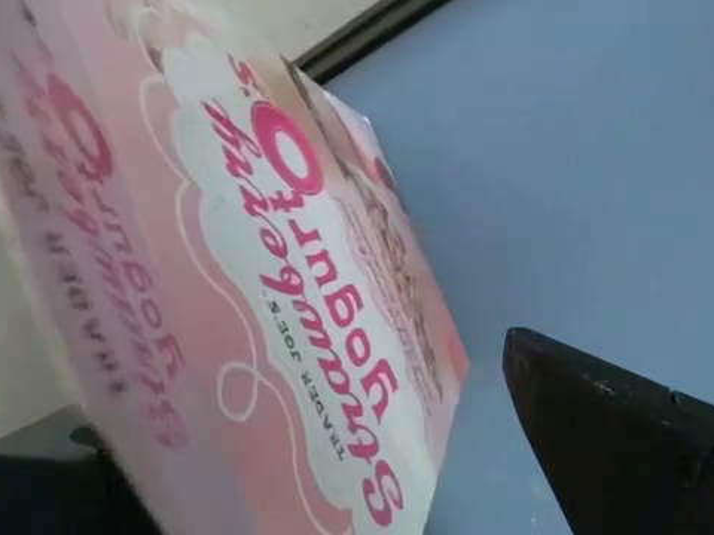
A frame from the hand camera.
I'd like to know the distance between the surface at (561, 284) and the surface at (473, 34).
About 17.2 centimetres
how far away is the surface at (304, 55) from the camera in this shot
About 32.9 centimetres
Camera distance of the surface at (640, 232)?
About 30.6 centimetres
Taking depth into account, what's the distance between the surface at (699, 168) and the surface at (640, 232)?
About 4.7 centimetres
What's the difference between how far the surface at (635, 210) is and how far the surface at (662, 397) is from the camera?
About 23.2 centimetres
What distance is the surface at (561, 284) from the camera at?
About 31.8 centimetres
